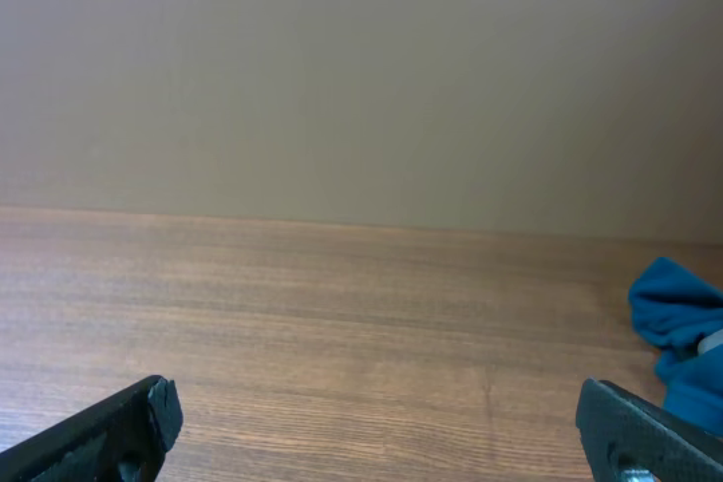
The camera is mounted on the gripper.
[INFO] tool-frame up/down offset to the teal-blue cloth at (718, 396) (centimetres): down by 16.2
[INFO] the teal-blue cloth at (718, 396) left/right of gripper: right
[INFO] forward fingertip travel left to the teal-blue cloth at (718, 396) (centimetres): 16.6
